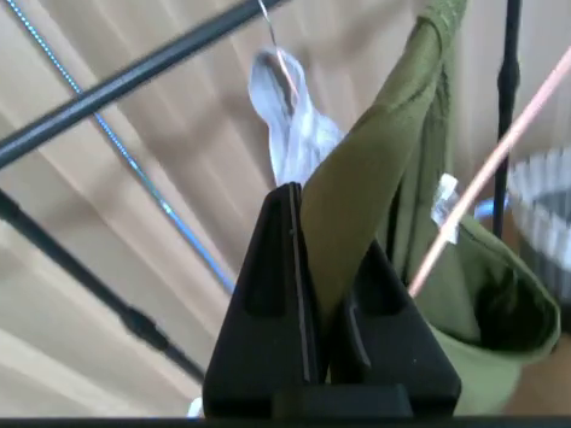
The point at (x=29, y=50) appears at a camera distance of 0.481 m.
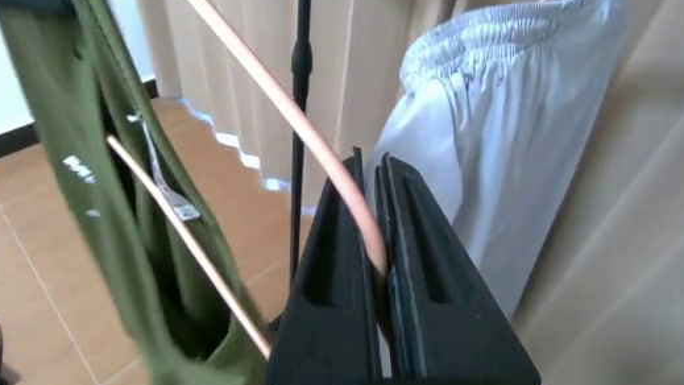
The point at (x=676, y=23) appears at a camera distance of 0.453 m.
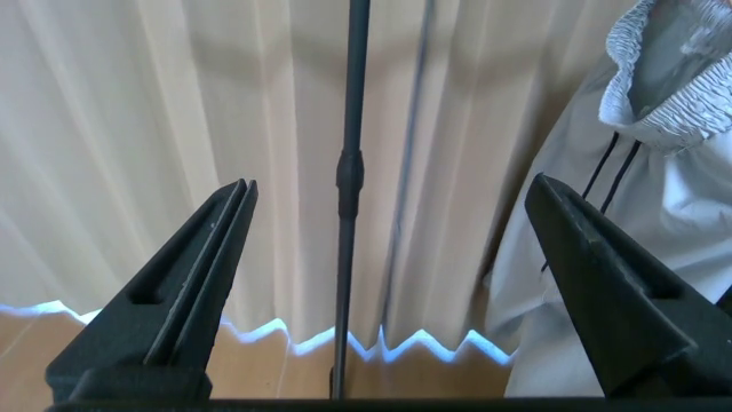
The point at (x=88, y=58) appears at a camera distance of 0.625 m.
